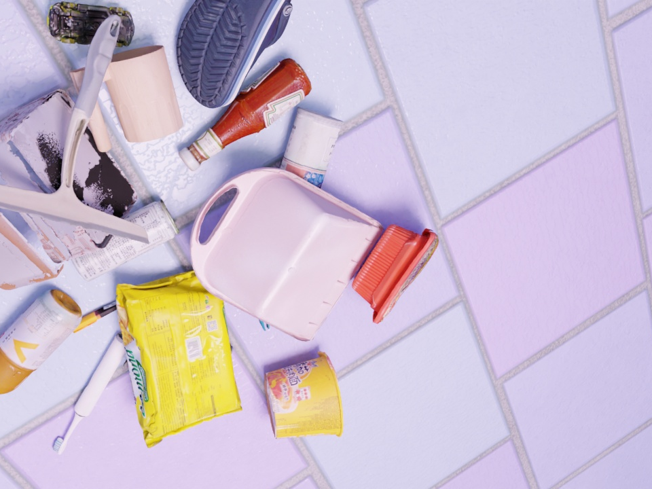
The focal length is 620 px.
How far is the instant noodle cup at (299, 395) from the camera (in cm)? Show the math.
Opposite edges: (319, 352), (319, 435)
Physical size ~ 13.8 cm
Size in pixels = 435 - 352 = 83 px
Depth = focal length * physical size / size in pixels = 620 * 13.8 / 83 = 103.1 cm
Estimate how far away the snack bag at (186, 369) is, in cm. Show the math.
Opposite edges: (164, 277), (192, 426)
Physical size ~ 22.3 cm
Size in pixels = sqrt((192 - 164)**2 + (426 - 277)**2) = 152 px
Depth = focal length * physical size / size in pixels = 620 * 22.3 / 152 = 91.0 cm
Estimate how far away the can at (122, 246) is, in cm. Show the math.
Opposite edges: (74, 266), (171, 216)
Physical size ~ 15.2 cm
Size in pixels = sqrt((171 - 74)**2 + (266 - 216)**2) = 109 px
Depth = focal length * physical size / size in pixels = 620 * 15.2 / 109 = 86.5 cm
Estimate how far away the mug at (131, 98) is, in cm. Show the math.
Opposite edges: (120, 51), (143, 142)
Physical size ~ 11.8 cm
Size in pixels = sqrt((143 - 120)**2 + (142 - 51)**2) = 94 px
Depth = focal length * physical size / size in pixels = 620 * 11.8 / 94 = 77.8 cm
